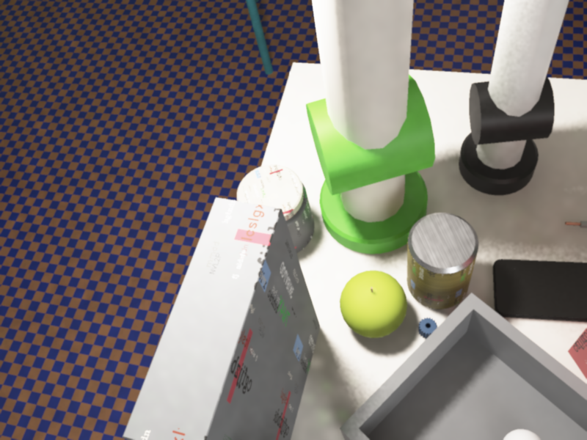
If you measured straight from the gear near 427,327 to the can near 440,259 with a ruler, what would you get in inches? Tell me briefly.
Approximately 4.5in.
i need the depth for the gear near 427,327
Use inches. Tell me briefly.
About 27.3in from the camera.
What's the distance to the can near 440,259 from the camera position in inches? Tell me briefly.
Around 24.3in.
Report the depth value at the point at 194,193. Use inches. Tell me briefly.
Depth: 71.3in.
